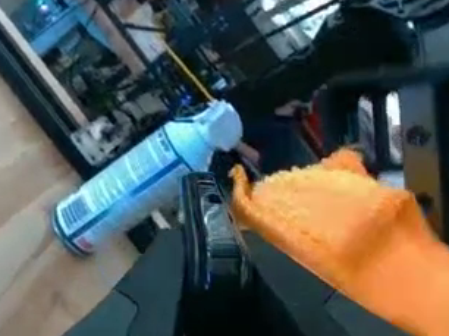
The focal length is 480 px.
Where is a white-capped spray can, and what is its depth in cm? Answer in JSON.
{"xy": [135, 185], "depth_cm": 47.4}
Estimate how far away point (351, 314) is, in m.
0.067
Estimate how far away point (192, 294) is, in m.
0.082
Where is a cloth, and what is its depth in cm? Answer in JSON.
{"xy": [407, 282], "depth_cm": 12.9}
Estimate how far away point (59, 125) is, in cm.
63.1
